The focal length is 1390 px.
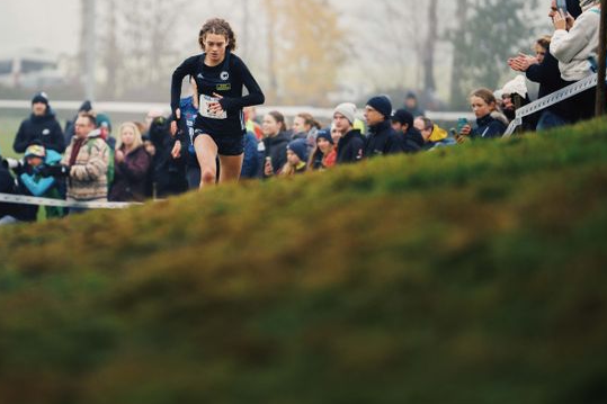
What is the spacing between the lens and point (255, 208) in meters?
8.26

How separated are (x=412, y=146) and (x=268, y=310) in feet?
29.2

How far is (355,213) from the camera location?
7.43m

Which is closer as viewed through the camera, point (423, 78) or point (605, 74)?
point (605, 74)

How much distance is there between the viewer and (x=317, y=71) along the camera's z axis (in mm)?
55505

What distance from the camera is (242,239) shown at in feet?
24.1

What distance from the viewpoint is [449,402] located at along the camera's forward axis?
189 inches

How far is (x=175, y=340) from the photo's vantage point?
19.2ft

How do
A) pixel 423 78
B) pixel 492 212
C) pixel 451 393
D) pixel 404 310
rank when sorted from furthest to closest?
pixel 423 78, pixel 492 212, pixel 404 310, pixel 451 393

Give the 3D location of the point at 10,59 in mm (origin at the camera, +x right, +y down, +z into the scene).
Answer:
(-12198, -5958, 57730)

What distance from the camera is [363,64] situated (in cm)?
6043

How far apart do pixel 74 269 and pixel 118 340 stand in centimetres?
176

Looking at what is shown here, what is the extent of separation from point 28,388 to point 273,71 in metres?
50.5

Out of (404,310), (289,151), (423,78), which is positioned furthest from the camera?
(423,78)

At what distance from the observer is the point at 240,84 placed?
43.4 ft

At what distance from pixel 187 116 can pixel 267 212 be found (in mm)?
7301

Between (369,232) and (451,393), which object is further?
(369,232)

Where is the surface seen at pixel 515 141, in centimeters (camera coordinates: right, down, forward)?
(150, -43, 987)

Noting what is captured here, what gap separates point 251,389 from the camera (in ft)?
16.9

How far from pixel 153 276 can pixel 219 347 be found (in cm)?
125

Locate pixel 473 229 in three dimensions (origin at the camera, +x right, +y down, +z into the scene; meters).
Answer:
(0.81, 0.13, 6.64)

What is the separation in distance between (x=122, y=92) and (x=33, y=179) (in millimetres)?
38376

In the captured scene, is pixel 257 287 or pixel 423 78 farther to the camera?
pixel 423 78
